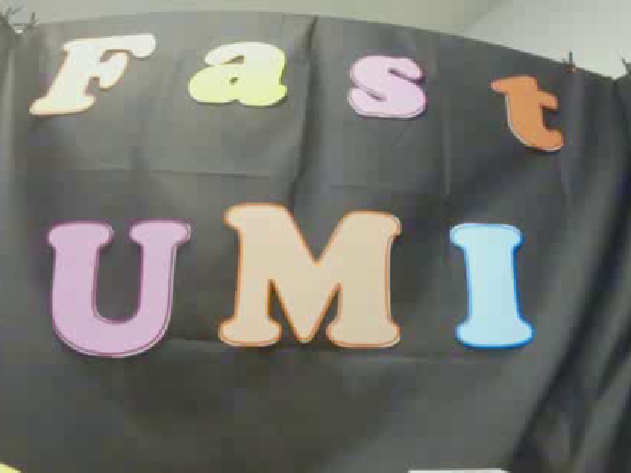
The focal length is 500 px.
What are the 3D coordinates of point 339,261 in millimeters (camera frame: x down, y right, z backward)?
(58, 49, -1034)

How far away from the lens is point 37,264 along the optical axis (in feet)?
3.103

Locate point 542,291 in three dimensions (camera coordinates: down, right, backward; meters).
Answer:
(0.126, 0.523, -1.061)

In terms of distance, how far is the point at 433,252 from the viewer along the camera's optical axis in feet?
3.497

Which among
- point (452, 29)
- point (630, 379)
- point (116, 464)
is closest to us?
point (116, 464)

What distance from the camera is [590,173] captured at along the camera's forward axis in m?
1.177

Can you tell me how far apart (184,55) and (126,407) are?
962 mm

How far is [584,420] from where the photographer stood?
953mm

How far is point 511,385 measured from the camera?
97.2cm

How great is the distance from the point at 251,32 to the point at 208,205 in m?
0.583

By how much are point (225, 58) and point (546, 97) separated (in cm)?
85.7

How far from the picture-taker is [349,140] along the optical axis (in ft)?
3.713

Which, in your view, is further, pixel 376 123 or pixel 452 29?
pixel 452 29

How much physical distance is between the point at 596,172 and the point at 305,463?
3.625 feet

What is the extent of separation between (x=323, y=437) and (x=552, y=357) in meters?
0.548

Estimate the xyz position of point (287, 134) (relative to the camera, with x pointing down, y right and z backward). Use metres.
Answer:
(-0.271, -0.063, -1.115)

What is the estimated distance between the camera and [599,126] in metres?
1.233

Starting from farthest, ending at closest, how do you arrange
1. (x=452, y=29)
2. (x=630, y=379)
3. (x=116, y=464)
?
1. (x=452, y=29)
2. (x=630, y=379)
3. (x=116, y=464)

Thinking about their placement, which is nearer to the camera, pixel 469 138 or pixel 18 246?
pixel 18 246

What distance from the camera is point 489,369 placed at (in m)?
0.990

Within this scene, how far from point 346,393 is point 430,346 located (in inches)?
8.30

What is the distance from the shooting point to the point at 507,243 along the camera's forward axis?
1089 mm

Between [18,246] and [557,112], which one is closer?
[18,246]
